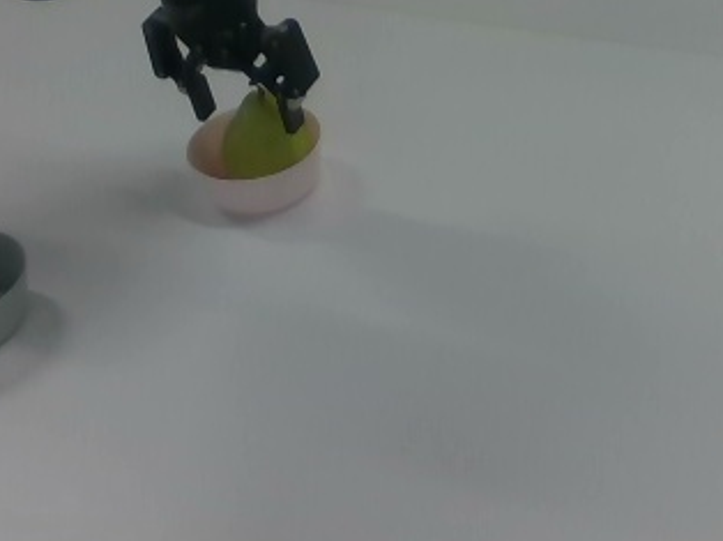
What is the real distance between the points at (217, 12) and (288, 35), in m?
0.060
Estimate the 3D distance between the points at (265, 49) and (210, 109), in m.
0.099
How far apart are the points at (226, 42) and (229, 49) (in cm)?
0.7
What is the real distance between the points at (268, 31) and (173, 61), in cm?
12.4
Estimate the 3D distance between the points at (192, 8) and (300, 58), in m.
0.097
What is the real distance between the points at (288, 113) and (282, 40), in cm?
8.0
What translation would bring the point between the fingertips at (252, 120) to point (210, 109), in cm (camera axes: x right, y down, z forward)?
-3.8, -1.0, 2.1
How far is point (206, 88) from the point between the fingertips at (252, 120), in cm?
5.1
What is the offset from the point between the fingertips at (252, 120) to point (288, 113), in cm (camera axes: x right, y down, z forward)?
3.5, -0.7, -3.9
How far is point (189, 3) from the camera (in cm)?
108.4
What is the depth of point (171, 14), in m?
1.101
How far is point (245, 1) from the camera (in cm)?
110.5
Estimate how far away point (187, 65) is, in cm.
116.1
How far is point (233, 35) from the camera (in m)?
1.122
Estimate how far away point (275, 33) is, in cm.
110.3
